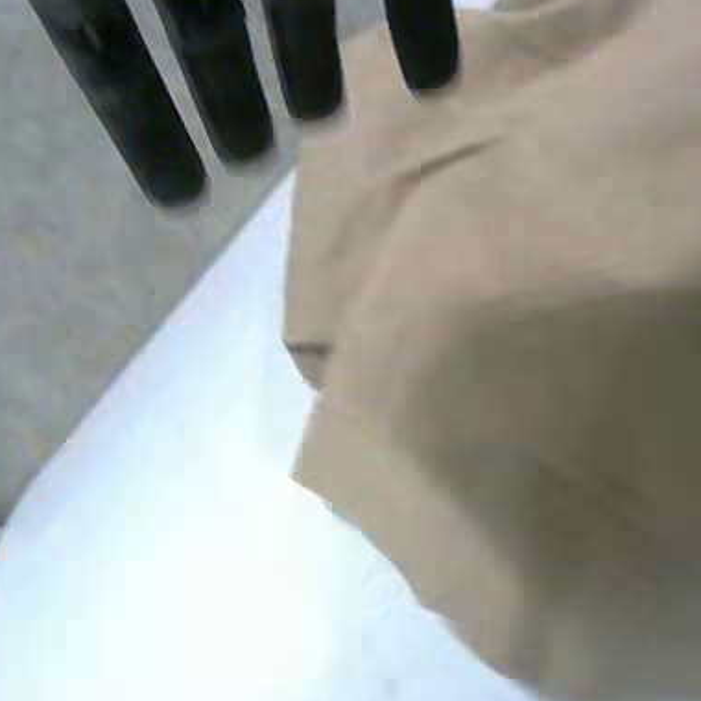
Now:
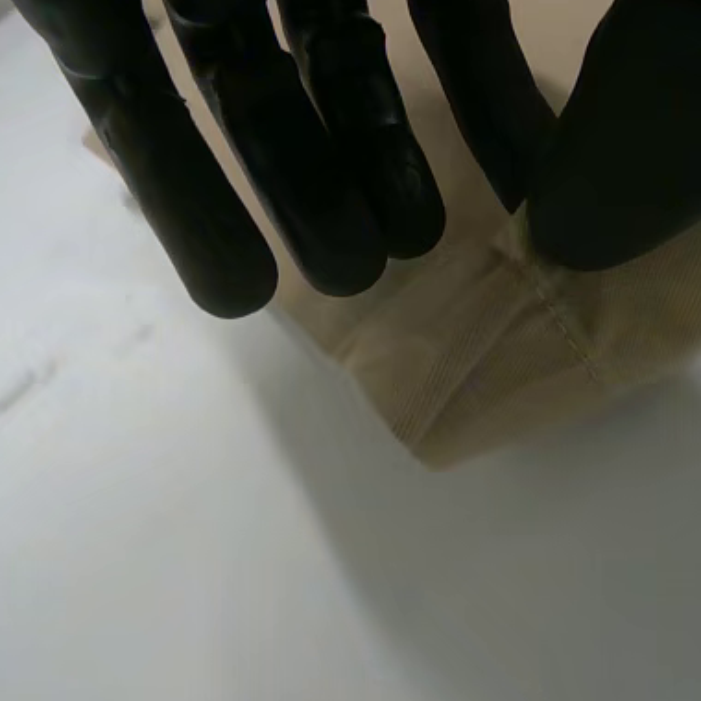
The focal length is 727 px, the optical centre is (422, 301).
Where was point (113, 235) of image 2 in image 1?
[335, 564]
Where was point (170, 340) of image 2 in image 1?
[417, 695]
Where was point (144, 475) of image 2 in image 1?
out of view
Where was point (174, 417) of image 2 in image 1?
out of view
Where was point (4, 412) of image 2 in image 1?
out of view
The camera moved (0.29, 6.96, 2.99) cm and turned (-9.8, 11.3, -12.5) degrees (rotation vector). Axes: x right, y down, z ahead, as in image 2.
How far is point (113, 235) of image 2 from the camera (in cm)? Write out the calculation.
Same point in image 1: (335, 564)
Lens distortion: small
Corrected for the turn = (335, 564) rotated by (9.8, -11.3, 12.5) degrees = (149, 400)
Parallax in y = 400 - 235 = 165 px
Pixels from centre = 400 - 301 = 99 px
Depth = (focal length * move down - pixels from centre * move ahead) / parallax = (727 * 6.96 - 99 * 2.99) / 165 = (5059.92 - 296.01) / 165 = 4763.91 / 165 = 28.9 cm
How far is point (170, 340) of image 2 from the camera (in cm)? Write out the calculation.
Same point in image 1: (417, 695)
Lens distortion: small
Corrected for the turn = (417, 695) rotated by (9.8, -11.3, 12.5) degrees = (209, 531)
Parallax in y = 531 - 340 = 191 px
Pixels from centre = 531 - 301 = 230 px
Depth = (focal length * move down - pixels from centre * move ahead) / parallax = (727 * 6.96 - 230 * 2.99) / 191 = (5059.92 - 687.7) / 191 = 4372.22 / 191 = 22.9 cm
